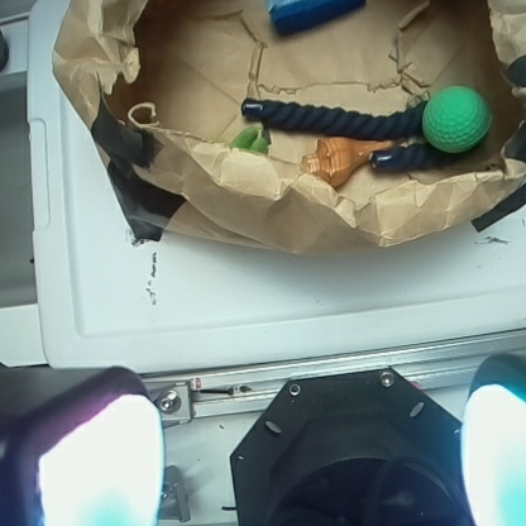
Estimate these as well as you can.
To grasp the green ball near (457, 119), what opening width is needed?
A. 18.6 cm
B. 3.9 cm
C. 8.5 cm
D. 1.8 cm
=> B
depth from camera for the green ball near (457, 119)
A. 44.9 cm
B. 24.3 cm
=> B
